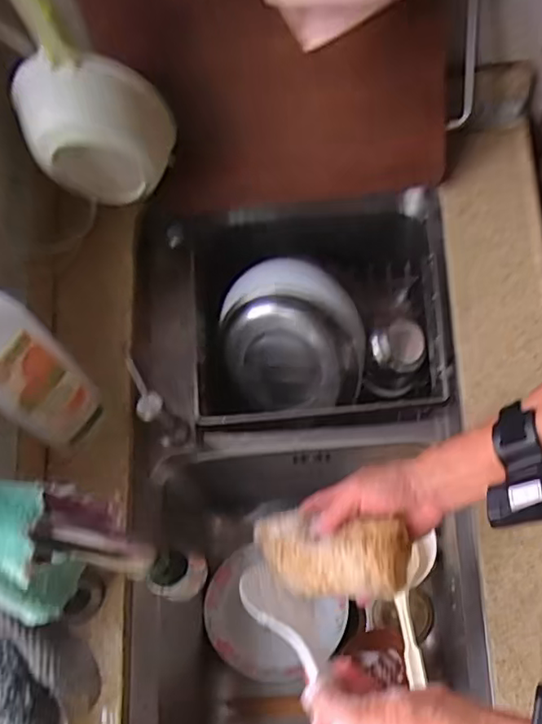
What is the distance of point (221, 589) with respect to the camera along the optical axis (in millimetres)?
777

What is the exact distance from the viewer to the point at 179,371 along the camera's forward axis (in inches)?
32.90

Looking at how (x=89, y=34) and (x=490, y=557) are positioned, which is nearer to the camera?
(x=490, y=557)

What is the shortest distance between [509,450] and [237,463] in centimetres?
38.9

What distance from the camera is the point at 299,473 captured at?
744 mm

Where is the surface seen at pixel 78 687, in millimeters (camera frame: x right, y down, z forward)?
(-128, 215, 368)

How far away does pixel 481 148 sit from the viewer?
821 millimetres

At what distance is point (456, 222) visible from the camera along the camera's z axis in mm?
768

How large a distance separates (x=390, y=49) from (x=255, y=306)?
286 mm

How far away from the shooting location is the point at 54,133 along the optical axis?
0.72 meters

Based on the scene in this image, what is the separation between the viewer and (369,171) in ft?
2.63

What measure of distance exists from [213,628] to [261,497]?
0.19m

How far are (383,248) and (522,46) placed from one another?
260mm

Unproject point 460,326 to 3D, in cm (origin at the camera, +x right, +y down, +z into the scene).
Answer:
(22.2, -3.1, 69.5)

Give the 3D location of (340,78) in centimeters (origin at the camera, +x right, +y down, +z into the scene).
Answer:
(8.8, -26.7, 74.8)

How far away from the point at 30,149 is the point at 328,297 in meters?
0.33

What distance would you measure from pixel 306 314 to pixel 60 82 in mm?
298

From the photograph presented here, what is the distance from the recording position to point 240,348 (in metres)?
0.79

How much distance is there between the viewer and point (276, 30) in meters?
0.74
